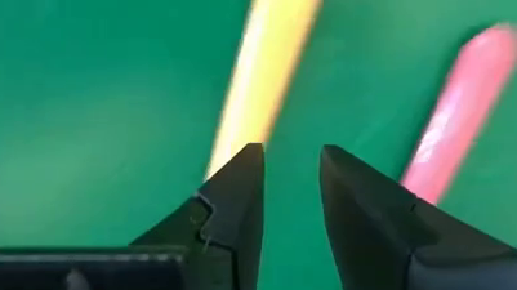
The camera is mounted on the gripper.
Check the distance from my fingertips to the pink-handled fork at (464,105). (Unit: meters) around 0.102 m
How far does the yellow-handled spoon at (268,47) lie from the point of view of this shot, in meters? around 0.164 m
Estimate the sideways and vertical offset of the yellow-handled spoon at (268,47) from the gripper's line of sight. (Unit: meters) 0.005 m to the left and 0.015 m up
